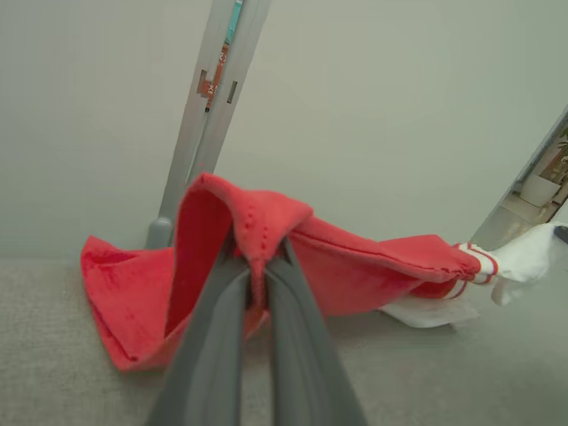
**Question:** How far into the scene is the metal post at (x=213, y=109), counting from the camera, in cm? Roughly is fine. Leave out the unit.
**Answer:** 49

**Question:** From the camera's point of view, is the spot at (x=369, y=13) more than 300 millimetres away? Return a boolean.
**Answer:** true

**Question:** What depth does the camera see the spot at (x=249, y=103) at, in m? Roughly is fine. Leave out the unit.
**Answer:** 0.51

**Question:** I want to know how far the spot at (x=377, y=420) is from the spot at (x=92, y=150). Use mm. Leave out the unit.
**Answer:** 465

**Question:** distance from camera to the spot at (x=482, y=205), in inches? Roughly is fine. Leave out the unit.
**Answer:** 41

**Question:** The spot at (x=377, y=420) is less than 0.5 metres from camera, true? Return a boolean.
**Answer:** true

